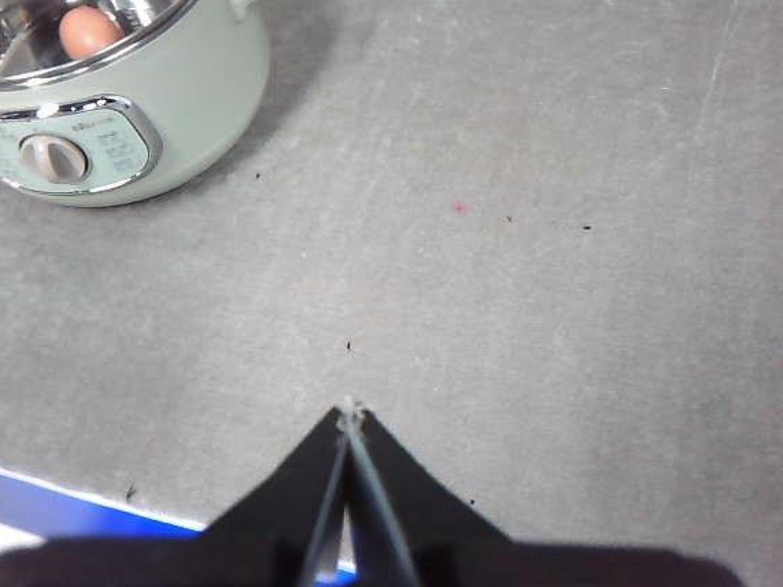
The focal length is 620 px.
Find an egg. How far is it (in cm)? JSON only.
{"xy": [87, 30], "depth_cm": 45.2}
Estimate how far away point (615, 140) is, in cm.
46.0
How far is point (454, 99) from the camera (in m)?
0.495
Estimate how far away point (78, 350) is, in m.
0.428
